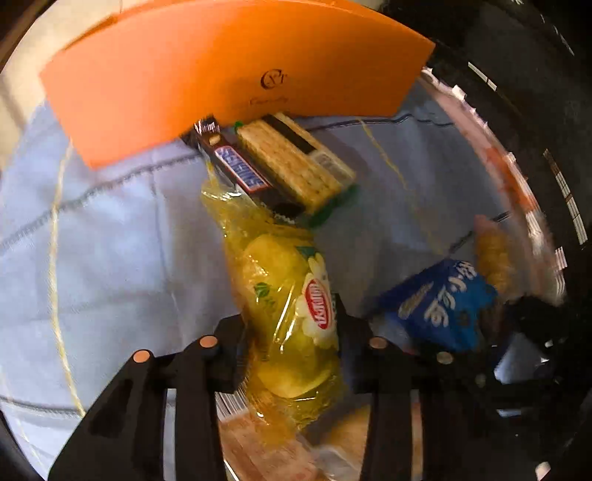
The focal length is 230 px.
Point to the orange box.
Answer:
(229, 70)

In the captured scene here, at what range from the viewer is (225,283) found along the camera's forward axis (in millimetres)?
114

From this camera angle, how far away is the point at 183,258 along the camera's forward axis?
0.369 feet

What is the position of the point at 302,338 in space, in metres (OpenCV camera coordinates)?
(0.003, 0.036, 0.084)

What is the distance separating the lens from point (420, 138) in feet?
0.691

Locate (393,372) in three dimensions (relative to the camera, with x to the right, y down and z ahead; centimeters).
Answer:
(3.3, 4.1, 6.0)

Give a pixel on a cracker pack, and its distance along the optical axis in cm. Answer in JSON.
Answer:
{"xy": [296, 158], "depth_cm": 13.4}

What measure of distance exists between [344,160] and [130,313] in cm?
17.6

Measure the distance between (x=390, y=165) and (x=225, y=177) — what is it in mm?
135

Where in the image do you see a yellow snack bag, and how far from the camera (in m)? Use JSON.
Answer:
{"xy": [292, 296], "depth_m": 0.087}

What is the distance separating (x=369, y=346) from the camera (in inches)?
2.97

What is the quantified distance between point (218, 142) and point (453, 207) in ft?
0.676

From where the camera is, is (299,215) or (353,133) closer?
(299,215)

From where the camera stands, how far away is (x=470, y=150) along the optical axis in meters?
0.239

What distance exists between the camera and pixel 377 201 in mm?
156

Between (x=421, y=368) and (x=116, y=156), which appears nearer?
(x=421, y=368)

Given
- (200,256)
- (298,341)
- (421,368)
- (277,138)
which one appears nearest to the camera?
(421,368)

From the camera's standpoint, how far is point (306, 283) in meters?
0.090

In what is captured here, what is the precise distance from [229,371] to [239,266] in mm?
47

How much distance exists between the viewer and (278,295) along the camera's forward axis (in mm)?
89

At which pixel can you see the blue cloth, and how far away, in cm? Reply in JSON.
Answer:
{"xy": [110, 241], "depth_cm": 10.6}
